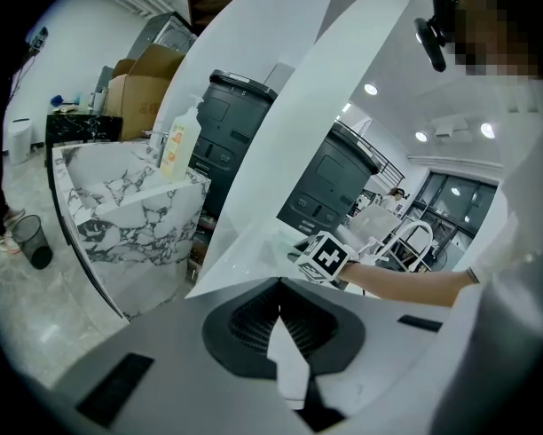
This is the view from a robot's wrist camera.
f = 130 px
The spot at (295, 147) nearer to the lens than the spot at (365, 119)?
A. Yes
B. No
A
Please compute the straight-line distance between the spot at (365, 119) and the spot at (202, 220).
A. 150 cm
B. 715 cm
C. 1560 cm
D. 328 cm
B
Work out whether the spot at (319, 122) or the spot at (334, 170) is the more distant one.
A. the spot at (334, 170)
B. the spot at (319, 122)
A
Hey, which is nearer the camera, the spot at (202, 220) or the spot at (375, 144)?
A. the spot at (375, 144)
B. the spot at (202, 220)
B
What depth would a depth sensor at the camera report for the spot at (265, 251)?
A. 20 cm
B. 37 cm
B
